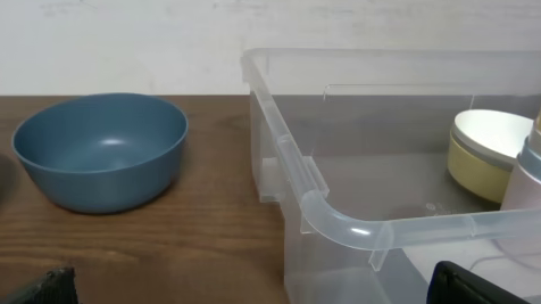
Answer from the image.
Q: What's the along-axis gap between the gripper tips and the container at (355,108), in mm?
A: 346 mm
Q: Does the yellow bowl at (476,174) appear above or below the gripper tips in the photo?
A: Above
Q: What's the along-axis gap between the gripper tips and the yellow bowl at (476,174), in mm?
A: 257 mm
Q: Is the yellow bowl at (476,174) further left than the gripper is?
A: No
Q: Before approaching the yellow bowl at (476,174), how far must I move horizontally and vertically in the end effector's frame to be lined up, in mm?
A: Right 236 mm and down 112 mm
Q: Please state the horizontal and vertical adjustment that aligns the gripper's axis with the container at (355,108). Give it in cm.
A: Right 12.9 cm and down 7.3 cm
